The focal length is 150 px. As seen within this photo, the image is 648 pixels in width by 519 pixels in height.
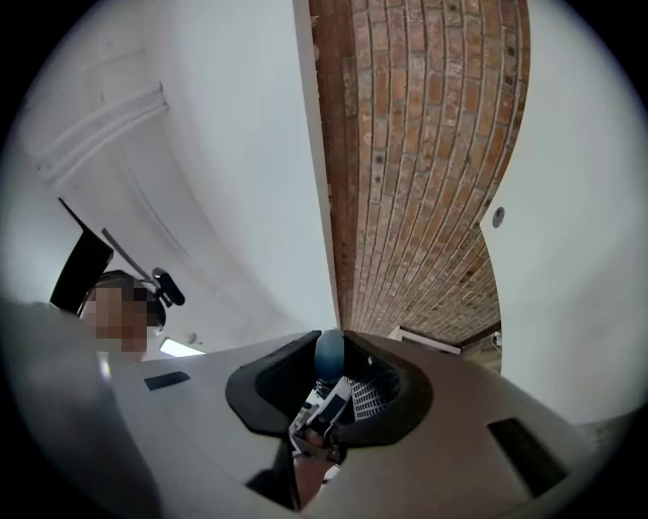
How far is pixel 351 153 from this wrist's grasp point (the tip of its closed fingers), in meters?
0.674

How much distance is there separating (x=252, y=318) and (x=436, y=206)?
3615 millimetres

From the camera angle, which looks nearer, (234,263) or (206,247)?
(206,247)

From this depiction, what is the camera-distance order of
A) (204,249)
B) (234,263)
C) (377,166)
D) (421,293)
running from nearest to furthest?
(377,166), (421,293), (204,249), (234,263)

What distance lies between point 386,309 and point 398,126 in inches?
53.40

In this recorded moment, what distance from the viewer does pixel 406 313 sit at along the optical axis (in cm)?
121.7

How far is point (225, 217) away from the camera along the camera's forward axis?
126.9 centimetres

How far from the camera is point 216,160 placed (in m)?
0.750

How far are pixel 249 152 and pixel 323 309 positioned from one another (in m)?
1.668

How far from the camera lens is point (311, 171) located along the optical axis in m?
0.566

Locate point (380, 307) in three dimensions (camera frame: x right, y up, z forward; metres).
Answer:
(0.468, -0.462, 1.358)

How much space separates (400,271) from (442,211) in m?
0.463

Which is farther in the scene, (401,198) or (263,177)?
(263,177)

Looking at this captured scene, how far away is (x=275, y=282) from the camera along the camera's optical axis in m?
1.900

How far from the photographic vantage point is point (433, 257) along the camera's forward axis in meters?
0.717

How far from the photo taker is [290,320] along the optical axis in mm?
3463

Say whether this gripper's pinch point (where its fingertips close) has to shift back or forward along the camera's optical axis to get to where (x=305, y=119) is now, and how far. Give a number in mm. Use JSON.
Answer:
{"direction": "forward", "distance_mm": 306}

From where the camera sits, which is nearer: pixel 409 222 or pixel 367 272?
pixel 409 222

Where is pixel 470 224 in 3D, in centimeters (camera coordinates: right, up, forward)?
(59.1, 14.3, 50.3)

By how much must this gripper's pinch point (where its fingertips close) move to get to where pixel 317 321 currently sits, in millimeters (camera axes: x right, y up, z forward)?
(-209, -1018, 2353)

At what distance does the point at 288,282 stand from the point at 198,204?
140.8 centimetres

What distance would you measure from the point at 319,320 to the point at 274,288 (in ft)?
2.848

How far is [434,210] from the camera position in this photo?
55.5 centimetres

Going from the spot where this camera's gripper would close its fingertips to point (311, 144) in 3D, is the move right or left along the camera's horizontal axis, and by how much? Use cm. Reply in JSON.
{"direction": "left", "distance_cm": 6.3}

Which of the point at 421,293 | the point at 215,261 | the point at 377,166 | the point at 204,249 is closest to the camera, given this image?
the point at 377,166

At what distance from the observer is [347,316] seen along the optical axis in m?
1.951

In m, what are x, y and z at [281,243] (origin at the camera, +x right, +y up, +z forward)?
(-0.357, 0.108, 1.097)
